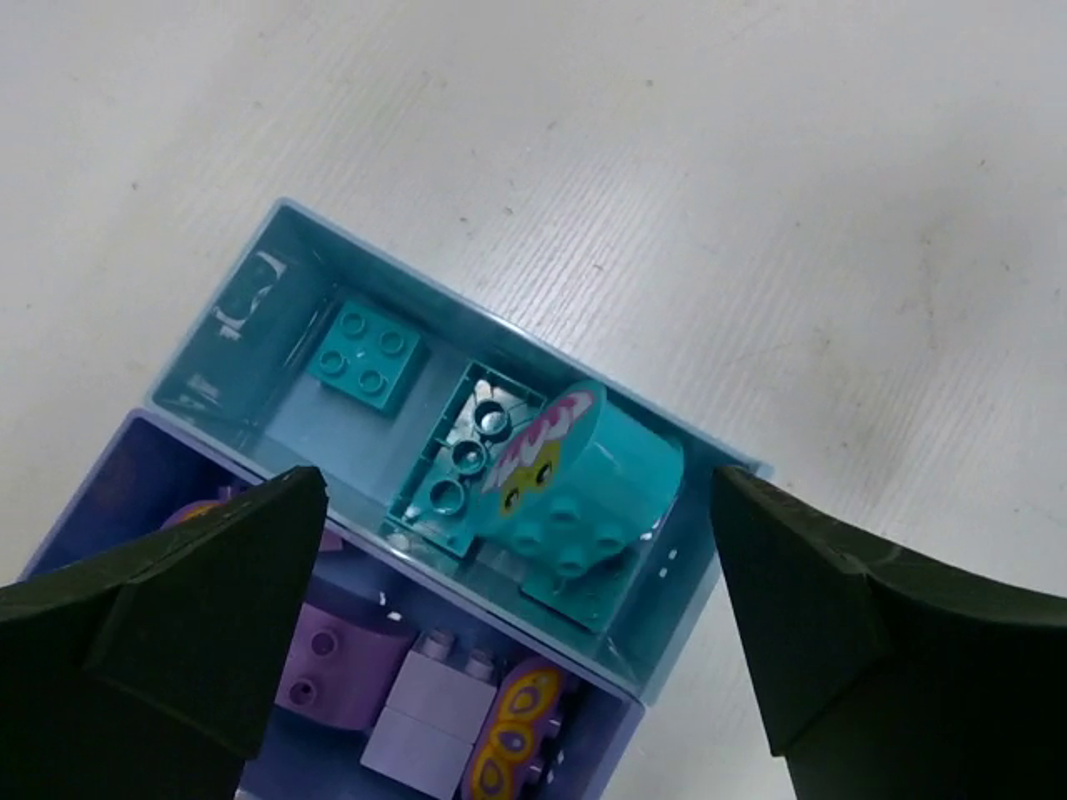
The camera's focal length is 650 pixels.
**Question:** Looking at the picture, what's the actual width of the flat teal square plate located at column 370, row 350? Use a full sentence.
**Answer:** The breadth of the flat teal square plate located at column 370, row 350 is about 3 cm.

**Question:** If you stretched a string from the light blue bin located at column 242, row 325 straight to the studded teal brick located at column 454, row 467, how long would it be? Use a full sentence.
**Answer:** The straight-line distance between the light blue bin located at column 242, row 325 and the studded teal brick located at column 454, row 467 is 8 cm.

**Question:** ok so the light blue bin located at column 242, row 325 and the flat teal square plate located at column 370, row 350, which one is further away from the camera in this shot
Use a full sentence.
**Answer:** Between the light blue bin located at column 242, row 325 and the flat teal square plate located at column 370, row 350, the more distant from the lens is the flat teal square plate.

